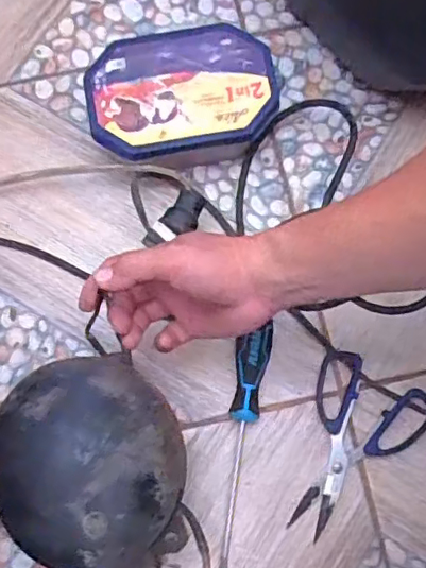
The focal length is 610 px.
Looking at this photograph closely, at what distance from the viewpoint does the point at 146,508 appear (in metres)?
0.399

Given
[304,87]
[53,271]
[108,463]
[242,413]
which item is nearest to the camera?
[108,463]

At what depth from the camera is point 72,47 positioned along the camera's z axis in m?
0.707

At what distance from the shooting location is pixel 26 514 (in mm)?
395

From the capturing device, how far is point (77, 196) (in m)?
0.649

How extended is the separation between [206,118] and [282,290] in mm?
245

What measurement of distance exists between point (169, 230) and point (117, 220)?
0.097 m

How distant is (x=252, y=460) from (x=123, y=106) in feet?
1.194

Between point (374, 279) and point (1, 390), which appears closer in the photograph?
point (374, 279)

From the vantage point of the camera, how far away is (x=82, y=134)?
2.216ft

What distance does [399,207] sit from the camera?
367 mm

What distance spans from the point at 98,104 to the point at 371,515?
47.3 centimetres

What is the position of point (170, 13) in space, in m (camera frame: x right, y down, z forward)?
(-0.048, -0.301, 0.721)

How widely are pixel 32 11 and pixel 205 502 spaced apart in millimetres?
572

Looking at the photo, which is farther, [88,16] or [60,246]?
[88,16]

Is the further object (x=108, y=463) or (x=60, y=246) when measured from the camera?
(x=60, y=246)

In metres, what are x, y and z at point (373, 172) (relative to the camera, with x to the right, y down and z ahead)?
(0.169, -0.116, 0.668)

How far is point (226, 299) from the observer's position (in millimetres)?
447

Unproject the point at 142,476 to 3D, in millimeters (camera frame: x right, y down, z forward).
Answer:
(-47, 130, 402)

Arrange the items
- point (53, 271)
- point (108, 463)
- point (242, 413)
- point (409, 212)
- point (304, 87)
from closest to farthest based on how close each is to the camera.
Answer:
point (409, 212), point (108, 463), point (242, 413), point (53, 271), point (304, 87)

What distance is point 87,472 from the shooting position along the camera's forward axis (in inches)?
15.66

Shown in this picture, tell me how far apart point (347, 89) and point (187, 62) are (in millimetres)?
184

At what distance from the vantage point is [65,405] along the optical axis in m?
0.414
